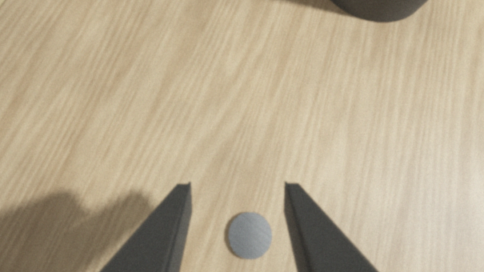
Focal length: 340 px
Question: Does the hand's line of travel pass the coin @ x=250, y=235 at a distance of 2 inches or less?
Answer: Yes.

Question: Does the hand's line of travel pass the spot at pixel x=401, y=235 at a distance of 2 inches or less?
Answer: No.

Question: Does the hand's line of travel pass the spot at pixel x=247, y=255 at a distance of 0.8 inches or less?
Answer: No.

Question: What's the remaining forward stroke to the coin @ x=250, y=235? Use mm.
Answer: 27 millimetres.

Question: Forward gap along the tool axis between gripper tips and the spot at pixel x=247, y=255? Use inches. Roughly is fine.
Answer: 1 inch.

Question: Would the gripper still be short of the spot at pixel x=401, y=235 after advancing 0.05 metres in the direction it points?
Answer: No.

